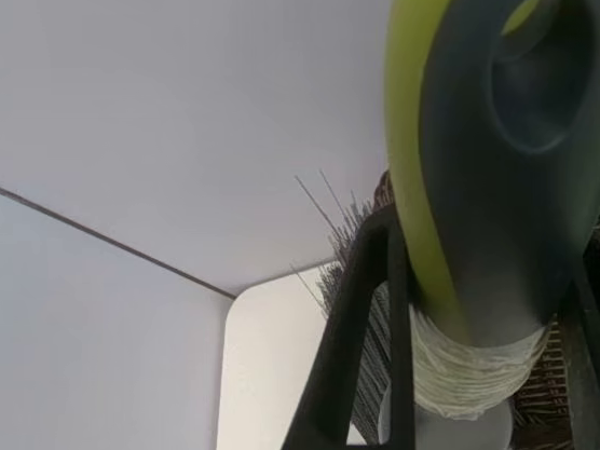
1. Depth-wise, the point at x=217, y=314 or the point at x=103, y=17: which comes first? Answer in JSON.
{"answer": "point at x=103, y=17"}
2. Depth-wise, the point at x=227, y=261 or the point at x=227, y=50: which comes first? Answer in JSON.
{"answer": "point at x=227, y=50"}
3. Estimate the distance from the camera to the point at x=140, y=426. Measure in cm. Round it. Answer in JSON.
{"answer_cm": 53}
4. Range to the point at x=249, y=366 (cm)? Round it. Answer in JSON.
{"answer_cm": 59}
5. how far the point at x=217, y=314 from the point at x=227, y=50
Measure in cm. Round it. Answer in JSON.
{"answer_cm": 30}
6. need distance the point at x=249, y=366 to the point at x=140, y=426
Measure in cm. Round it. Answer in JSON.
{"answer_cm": 10}
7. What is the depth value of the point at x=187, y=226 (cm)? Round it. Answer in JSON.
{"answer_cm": 54}
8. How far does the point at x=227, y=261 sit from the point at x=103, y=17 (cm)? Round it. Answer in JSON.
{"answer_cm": 26}
